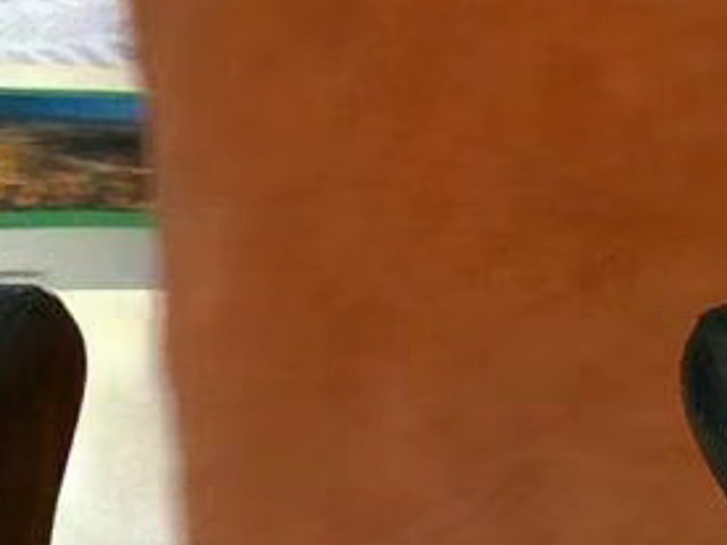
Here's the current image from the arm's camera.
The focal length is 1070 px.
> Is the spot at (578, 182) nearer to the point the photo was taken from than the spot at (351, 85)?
Yes.
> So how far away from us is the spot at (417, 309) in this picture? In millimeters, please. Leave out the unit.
270
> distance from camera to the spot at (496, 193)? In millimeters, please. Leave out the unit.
274
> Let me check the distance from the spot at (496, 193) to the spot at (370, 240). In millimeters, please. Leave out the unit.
38
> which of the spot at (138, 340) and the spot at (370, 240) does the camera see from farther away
spot at (138, 340)
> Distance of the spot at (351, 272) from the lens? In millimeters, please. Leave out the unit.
288
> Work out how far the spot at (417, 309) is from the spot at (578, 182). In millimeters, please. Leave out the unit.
51
